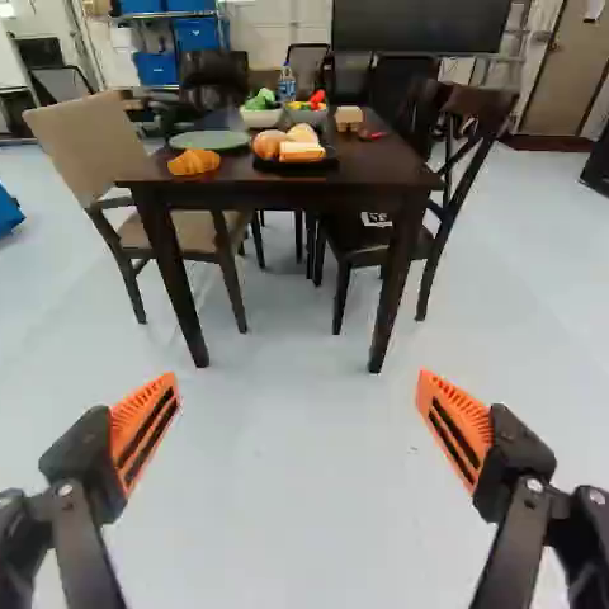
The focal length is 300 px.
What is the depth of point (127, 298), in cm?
154.0
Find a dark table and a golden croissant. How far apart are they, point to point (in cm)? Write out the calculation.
Dark table: pixel (300, 190), depth ≈ 73.2 cm
Golden croissant: pixel (194, 164), depth ≈ 73.6 cm
Gap in the image plane ≈ 26.5 cm
Depth gap = 73.6 - 73.2 = 0.4 cm
Straight-line distance = √(gap in the image plane² + depth gap²) = √(26.5² + 0.4²) = 26.5 cm
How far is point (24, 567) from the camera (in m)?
0.097
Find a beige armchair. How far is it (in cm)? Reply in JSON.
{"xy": [95, 145], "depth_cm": 101.2}
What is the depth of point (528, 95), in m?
3.858
